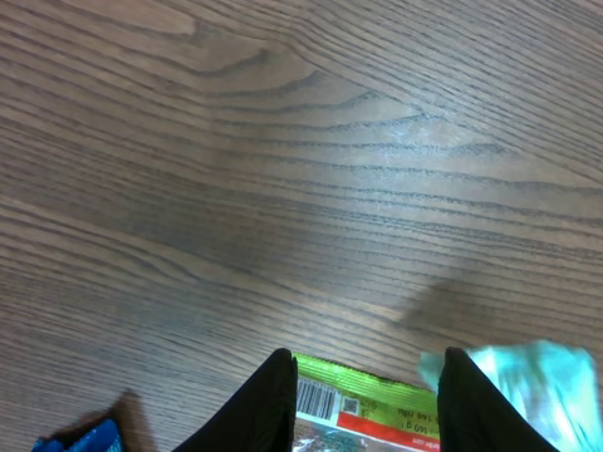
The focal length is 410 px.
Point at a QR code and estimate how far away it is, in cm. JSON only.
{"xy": [351, 407], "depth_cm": 24.6}
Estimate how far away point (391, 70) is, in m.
0.229
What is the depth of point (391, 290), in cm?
25.4
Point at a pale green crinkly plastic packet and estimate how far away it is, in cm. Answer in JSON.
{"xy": [540, 372], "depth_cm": 27.8}
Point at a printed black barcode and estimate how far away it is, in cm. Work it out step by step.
Position in the image: (317, 396)
Edge pixels: (311, 414), (320, 383)
Apparent size = √((320 - 311)² + (414 - 383)²) = 32 px
Actual size ≈ 1.8 cm
Distance = focal length × actual size / apparent size = 410 × 1.8 / 32 = 23.1 cm
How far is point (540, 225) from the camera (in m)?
0.259
